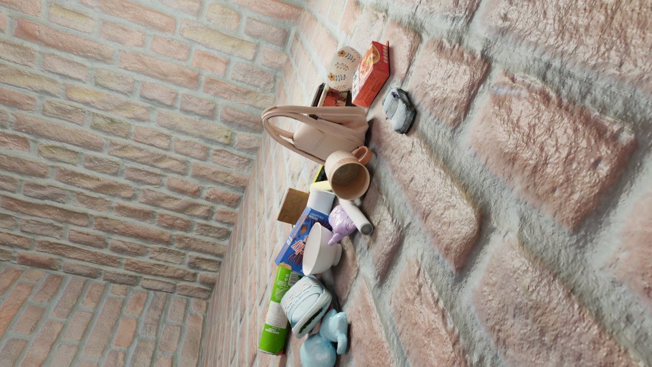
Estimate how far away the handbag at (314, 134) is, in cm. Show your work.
Edges: (263, 125), (368, 126)
Actual size parallel to the image plane: about 24.6 cm
Size in pixels = sqrt((368 - 263)^2 + (126 - 125)^2) = 105 px
Focal length: about 470 px
Depth = focal length * actual size / size in pixels = 470 * 24.6 / 105 = 110.1 cm
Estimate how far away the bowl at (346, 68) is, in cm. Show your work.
Edges: (350, 46), (335, 90)
Actual size parallel to the image plane: about 11.6 cm
Size in pixels = sqrt((350 - 335)^2 + (90 - 46)^2) = 46 px
Depth = focal length * actual size / size in pixels = 470 * 11.6 / 46 = 118.5 cm
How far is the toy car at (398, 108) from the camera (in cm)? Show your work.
Edges: (388, 89), (408, 130)
Actual size parallel to the image plane: about 8.7 cm
Size in pixels = sqrt((408 - 388)^2 + (130 - 89)^2) = 46 px
Depth = focal length * actual size / size in pixels = 470 * 8.7 / 46 = 88.9 cm
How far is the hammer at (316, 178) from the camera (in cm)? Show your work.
Edges: (322, 165), (293, 226)
Actual size parallel to the image plane: about 19.6 cm
Size in pixels = sqrt((322 - 293)^2 + (226 - 165)^2) = 68 px
Depth = focal length * actual size / size in pixels = 470 * 19.6 / 68 = 135.5 cm
